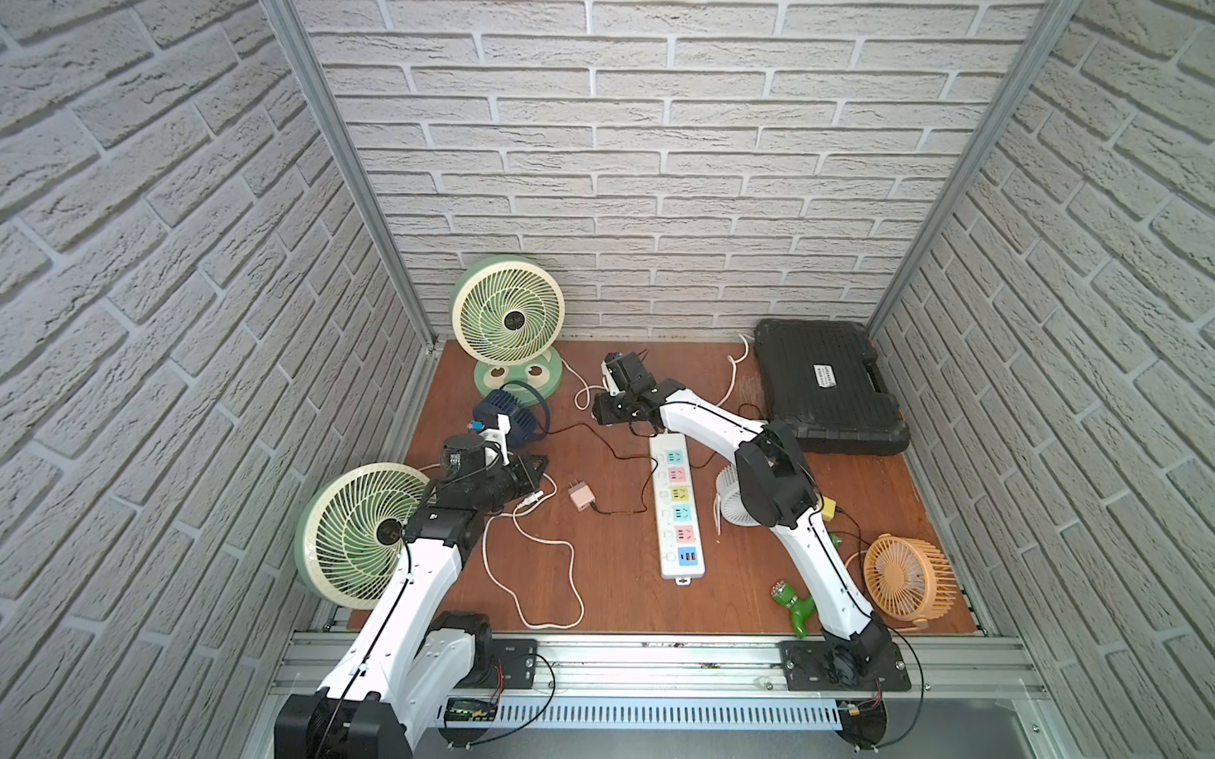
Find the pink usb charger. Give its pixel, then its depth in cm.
(581, 493), 92.6 cm
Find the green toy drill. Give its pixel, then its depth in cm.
(778, 588), 80.5 cm
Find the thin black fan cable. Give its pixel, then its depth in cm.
(568, 428), 102.0 cm
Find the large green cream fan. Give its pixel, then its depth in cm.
(351, 532), 72.2 cm
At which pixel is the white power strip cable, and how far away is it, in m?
(738, 361), 1.189 m
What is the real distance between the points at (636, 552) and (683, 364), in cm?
50.2
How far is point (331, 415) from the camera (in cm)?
87.1
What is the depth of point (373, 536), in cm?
74.2
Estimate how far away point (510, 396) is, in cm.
95.3
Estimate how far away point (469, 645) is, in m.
0.631
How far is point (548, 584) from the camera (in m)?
0.840
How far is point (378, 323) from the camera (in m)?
1.031
